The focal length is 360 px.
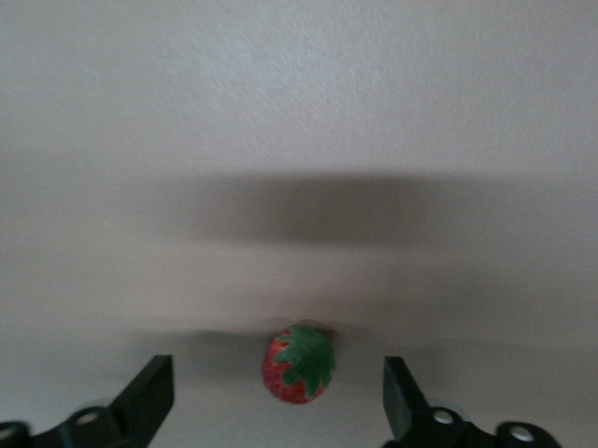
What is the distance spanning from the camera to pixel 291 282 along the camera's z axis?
16.2cm

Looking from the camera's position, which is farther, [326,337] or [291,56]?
[326,337]

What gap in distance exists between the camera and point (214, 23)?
5.48 inches

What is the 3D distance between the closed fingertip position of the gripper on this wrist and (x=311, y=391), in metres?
0.02

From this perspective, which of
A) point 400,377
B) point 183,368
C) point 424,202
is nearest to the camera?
point 400,377

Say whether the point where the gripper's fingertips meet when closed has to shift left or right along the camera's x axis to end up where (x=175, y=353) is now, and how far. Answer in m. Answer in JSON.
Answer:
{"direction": "left", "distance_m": 0.051}

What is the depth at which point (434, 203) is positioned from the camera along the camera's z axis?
0.15m

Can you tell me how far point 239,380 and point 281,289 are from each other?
0.05 meters

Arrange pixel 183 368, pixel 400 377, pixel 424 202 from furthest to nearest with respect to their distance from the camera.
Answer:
pixel 183 368, pixel 424 202, pixel 400 377

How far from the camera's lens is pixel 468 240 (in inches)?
6.02

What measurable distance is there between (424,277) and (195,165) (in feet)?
0.36

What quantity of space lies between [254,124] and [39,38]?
9.3cm

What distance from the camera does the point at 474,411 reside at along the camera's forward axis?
17.2 centimetres

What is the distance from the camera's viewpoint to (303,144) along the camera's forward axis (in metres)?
0.15

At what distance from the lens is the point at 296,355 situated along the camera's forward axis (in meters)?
0.15

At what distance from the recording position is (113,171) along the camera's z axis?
0.16 meters

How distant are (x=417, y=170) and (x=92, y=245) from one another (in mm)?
147

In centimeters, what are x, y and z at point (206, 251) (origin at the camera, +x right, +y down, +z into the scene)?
(-4.2, 1.1, 16.2)

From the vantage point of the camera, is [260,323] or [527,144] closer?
[527,144]

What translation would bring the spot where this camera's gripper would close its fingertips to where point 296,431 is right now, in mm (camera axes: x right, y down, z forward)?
(8, 41, 17)

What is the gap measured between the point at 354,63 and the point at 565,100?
0.08m

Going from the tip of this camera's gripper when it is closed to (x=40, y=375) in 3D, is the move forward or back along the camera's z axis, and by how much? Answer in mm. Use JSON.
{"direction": "forward", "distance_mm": 19}

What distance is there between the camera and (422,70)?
138 millimetres

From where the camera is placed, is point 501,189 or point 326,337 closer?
point 501,189

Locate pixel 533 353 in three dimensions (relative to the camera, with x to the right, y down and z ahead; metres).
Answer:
(0.106, 0.057, 0.163)

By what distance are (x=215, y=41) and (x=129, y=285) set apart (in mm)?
113

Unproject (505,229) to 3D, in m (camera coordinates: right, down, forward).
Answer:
(0.086, 0.000, 0.151)
